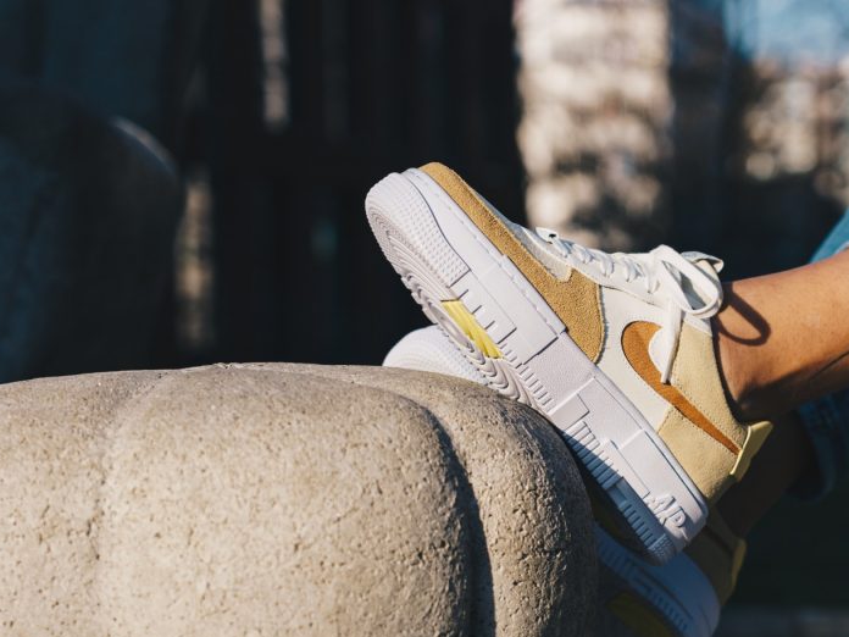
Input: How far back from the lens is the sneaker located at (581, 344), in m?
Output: Maybe 1.058 metres.
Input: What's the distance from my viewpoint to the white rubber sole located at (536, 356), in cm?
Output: The depth is 104.0 centimetres.
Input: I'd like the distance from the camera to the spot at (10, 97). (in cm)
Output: Looks like 142.7 centimetres.
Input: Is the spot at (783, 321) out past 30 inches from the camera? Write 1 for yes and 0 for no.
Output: 1
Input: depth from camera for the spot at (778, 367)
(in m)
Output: Somewhere near 1.093 metres.
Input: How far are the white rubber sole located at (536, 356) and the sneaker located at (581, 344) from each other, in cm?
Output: Somewhere around 3.1 centimetres.
